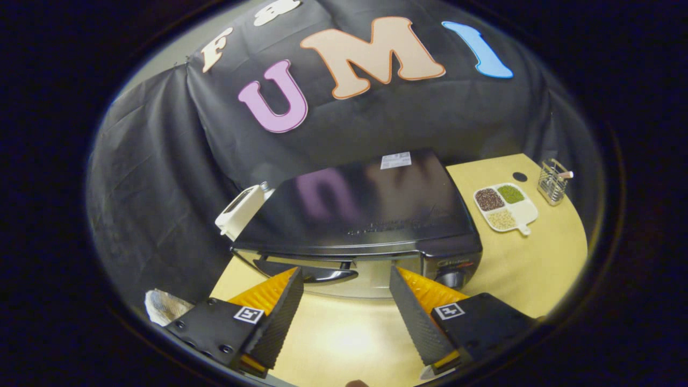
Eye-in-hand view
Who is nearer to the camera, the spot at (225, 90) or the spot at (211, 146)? spot at (225, 90)
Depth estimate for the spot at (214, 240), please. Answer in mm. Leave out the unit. 689
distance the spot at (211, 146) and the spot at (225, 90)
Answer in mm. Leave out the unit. 349
